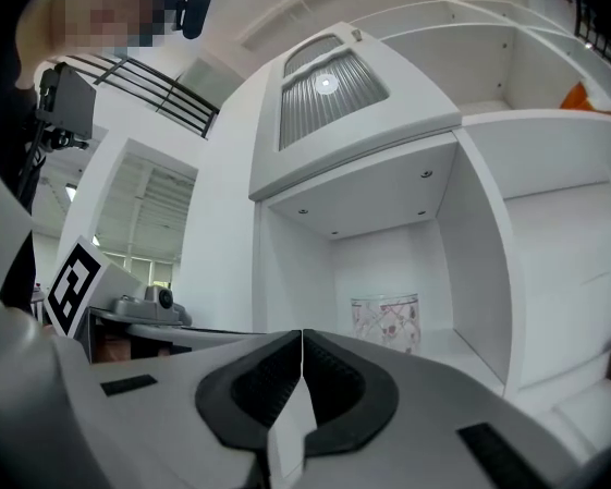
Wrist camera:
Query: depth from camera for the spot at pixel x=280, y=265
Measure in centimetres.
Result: about 25.0 centimetres
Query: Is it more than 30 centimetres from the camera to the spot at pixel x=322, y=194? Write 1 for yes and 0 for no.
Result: 0
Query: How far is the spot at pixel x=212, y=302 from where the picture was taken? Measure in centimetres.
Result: about 77.4 centimetres
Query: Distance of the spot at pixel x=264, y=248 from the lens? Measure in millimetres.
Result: about 233 millimetres
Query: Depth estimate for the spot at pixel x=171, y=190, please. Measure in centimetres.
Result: about 193.0 centimetres
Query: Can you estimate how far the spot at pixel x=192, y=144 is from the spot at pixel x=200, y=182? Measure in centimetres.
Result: about 63.6 centimetres
